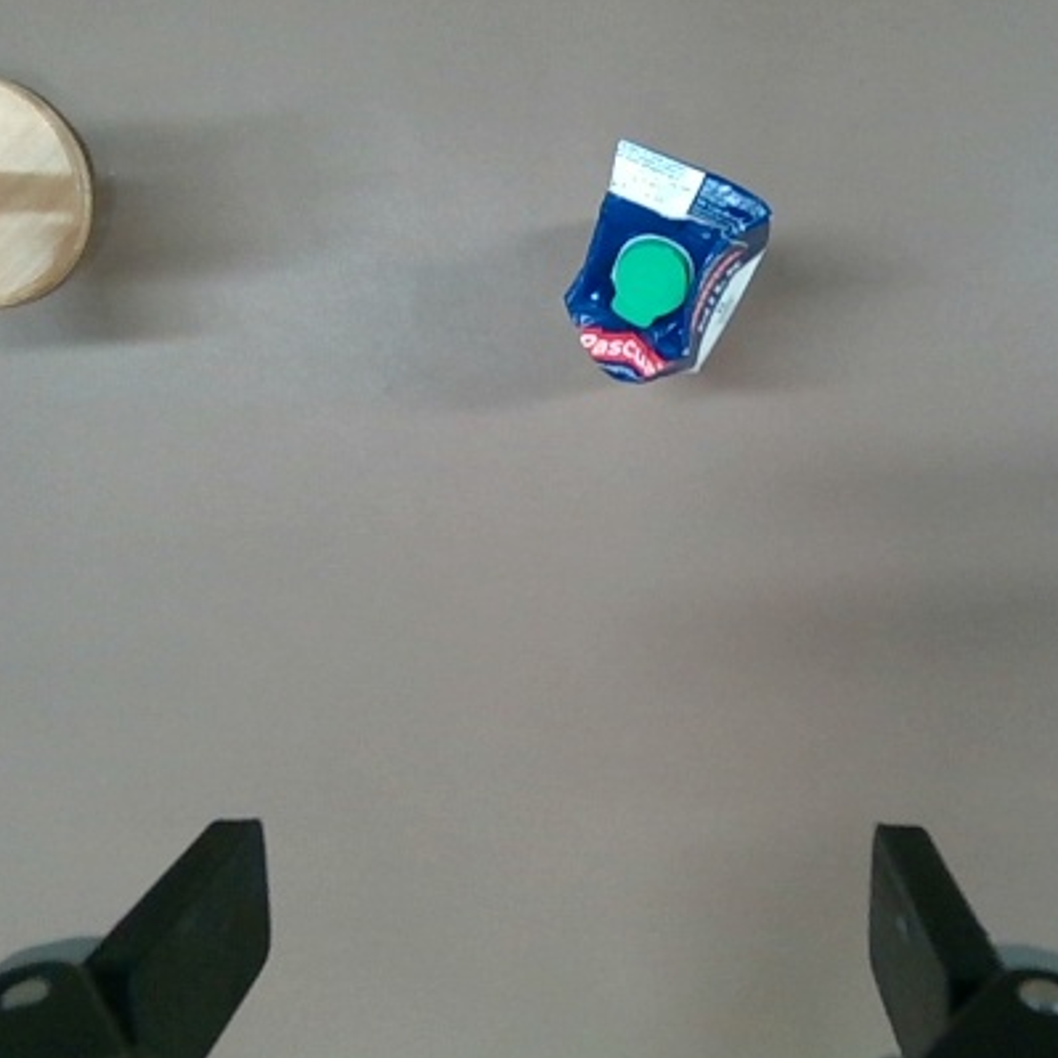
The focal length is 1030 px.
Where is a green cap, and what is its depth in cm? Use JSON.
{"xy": [653, 269], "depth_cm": 42.8}
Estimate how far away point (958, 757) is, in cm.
64.6
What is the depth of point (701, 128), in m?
0.595
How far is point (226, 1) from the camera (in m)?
0.588
